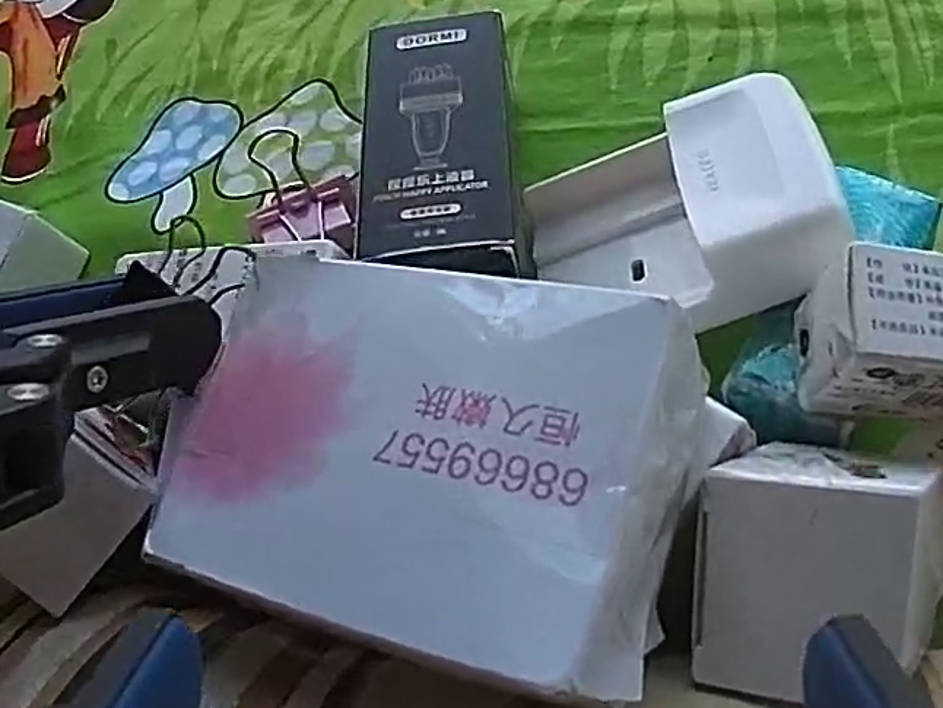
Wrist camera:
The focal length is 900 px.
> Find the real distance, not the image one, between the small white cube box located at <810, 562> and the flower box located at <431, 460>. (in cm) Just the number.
6.7
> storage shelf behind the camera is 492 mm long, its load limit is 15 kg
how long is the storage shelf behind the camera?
492 mm
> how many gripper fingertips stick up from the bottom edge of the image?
two
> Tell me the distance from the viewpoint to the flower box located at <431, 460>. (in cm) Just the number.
14.3
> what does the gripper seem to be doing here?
picking items from a cluttered pile
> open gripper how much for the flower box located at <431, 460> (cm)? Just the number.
6.4
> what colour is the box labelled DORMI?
black
